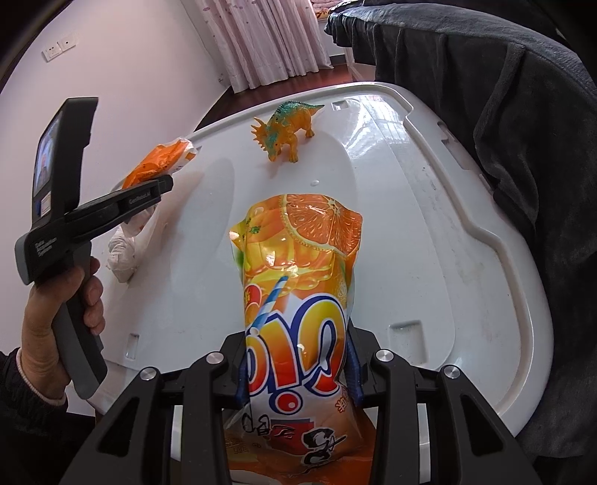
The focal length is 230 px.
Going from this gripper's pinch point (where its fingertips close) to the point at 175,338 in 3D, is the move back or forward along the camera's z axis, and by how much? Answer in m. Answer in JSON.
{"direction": "forward", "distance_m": 0.024}

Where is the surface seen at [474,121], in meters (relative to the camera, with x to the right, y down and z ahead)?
(0.159, -0.127, 0.135)

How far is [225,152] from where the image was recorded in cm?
26.9

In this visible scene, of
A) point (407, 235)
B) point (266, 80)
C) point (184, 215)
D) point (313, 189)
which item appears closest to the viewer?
point (407, 235)

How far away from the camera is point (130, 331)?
17.1 cm

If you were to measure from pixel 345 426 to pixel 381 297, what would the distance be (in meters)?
0.078

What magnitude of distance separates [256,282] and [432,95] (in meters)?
0.285

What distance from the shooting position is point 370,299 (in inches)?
5.04

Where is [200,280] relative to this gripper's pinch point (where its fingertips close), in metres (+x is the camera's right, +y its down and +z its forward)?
(-0.083, -0.019, 0.044)

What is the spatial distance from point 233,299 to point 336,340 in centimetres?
9.6

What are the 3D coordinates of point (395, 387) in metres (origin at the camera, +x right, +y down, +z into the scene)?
(0.029, 0.040, 0.059)

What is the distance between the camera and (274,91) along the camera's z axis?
130.7cm

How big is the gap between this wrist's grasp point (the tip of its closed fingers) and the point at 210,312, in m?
0.072

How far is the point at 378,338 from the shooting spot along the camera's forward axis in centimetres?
11.5

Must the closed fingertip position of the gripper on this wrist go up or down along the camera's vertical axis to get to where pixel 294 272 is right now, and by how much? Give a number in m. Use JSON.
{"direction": "up", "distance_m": 0.031}

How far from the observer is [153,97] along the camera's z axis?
0.737 meters

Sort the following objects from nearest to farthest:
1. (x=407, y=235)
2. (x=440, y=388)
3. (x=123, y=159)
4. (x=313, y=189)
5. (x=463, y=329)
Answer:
(x=440, y=388) → (x=463, y=329) → (x=407, y=235) → (x=313, y=189) → (x=123, y=159)

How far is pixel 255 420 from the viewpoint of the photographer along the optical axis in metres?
0.066

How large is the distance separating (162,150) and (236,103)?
1.645 m

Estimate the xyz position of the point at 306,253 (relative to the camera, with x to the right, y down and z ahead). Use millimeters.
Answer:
(2, -2, 93)

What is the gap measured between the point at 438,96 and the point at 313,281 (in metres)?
0.251

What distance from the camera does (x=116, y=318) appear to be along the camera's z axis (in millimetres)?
187

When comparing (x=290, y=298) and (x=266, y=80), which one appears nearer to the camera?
(x=290, y=298)

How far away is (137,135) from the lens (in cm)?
69.9

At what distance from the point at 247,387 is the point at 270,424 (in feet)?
0.052

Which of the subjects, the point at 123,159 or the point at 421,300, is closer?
the point at 421,300
